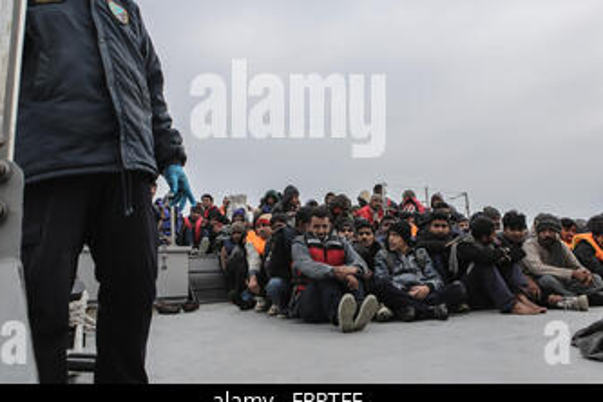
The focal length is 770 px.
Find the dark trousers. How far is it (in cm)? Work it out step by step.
Position in the image: (113, 261)
Opposite edges: (87, 176), (96, 381)
Size in the image = √((96 − 87)² + (381 − 176)²) = 205 px
Real size ≈ 65.0 cm
Distance from the camera = focal length × real size / size in the image = 770 × 65.0 / 205 = 244.1 cm
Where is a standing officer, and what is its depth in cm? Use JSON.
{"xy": [86, 140], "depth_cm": 240.2}
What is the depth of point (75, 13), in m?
2.552
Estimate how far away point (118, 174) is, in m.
2.431
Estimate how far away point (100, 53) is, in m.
2.516
